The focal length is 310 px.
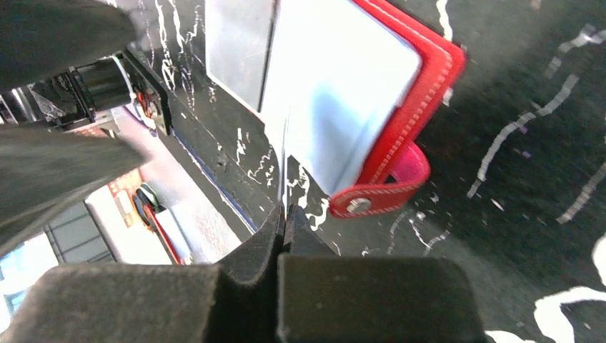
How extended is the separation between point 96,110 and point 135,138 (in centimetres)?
22.7

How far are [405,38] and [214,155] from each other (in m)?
0.256

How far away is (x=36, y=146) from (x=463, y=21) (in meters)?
0.130

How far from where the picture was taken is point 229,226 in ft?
1.240

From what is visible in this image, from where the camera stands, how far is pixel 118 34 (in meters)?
0.130

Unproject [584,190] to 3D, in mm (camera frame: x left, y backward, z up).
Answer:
(-87, -94, -5)

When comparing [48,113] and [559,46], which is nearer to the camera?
[559,46]

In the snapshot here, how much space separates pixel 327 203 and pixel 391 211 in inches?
2.01

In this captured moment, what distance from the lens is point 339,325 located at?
0.029 m

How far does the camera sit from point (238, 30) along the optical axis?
0.179 m

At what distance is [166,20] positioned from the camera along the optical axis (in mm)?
270

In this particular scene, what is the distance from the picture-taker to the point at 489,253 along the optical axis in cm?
12.8

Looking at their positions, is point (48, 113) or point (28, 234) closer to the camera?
point (28, 234)

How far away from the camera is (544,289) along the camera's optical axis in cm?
11.7

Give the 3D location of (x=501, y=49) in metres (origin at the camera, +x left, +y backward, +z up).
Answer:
(-0.062, -0.095, 0.039)

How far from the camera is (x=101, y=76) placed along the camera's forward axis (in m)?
0.383

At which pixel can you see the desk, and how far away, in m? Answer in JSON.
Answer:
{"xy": [522, 186], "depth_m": 0.108}

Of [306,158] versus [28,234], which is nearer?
[28,234]
